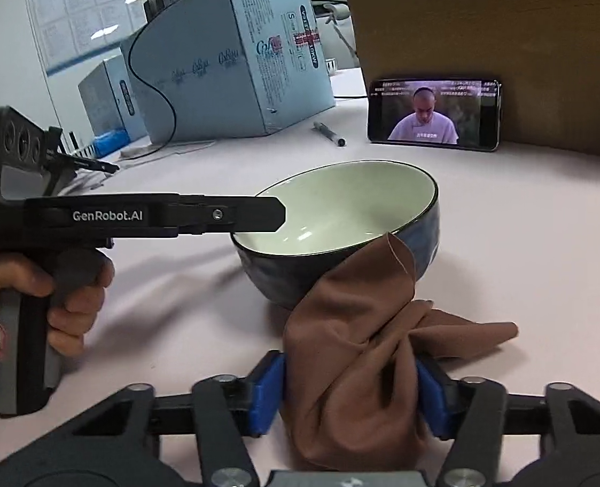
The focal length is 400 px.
**From the brown cloth at (364, 358), how far is the point at (484, 161) in cm?**
29.3 centimeters

**Of the point at (484, 161) and the brown cloth at (364, 358), which is a longer way from the camera?**
The point at (484, 161)

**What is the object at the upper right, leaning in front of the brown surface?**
It is a smartphone with a video showing on its screen.

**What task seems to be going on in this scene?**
A bowl is apparently being wiped with a cloth.

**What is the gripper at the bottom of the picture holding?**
It is holding a brown cloth between its blue-padded jaws.

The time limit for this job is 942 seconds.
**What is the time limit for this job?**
The time limit is 942 seconds.

